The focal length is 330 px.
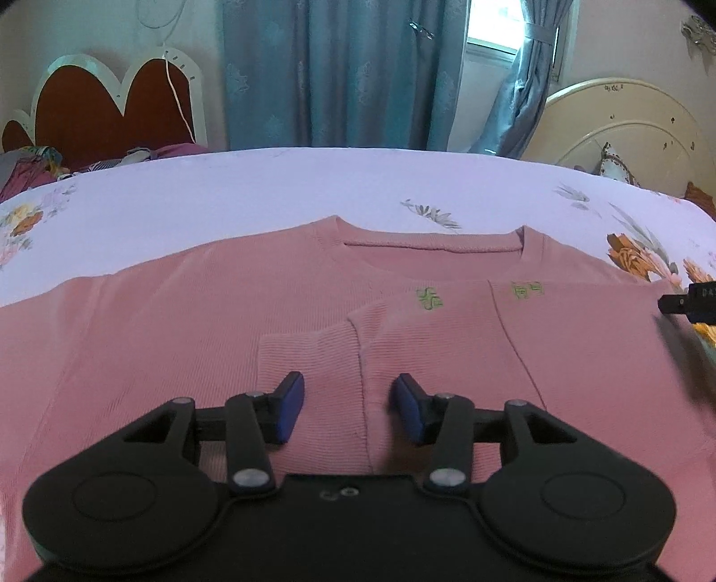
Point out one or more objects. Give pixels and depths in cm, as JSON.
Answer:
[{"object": "red heart-shaped headboard", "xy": [112, 103], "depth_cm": 94.3}, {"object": "ribbed cuff", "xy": [309, 358], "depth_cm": 16.7}]

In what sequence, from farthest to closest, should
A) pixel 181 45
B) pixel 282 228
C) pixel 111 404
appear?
pixel 181 45
pixel 282 228
pixel 111 404

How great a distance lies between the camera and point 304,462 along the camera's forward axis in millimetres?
126

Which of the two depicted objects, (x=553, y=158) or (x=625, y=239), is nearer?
(x=625, y=239)

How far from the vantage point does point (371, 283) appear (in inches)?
8.39

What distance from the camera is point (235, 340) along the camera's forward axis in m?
0.173

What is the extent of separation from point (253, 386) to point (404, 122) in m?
1.163

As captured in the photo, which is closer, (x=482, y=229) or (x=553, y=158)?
(x=482, y=229)

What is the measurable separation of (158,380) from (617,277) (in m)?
0.367

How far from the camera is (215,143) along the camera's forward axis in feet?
3.822

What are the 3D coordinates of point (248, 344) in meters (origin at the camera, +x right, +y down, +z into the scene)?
(-0.054, 0.021, 0.171)

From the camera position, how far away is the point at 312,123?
3.537 ft

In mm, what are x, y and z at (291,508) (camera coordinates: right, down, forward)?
(-11, 38, 53)

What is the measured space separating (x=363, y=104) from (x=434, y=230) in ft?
3.258

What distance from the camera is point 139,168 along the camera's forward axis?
14.95 inches

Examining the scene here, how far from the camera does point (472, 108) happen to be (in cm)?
108.8

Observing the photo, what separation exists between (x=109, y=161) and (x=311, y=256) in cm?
139.6

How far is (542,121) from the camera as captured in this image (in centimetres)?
103.5
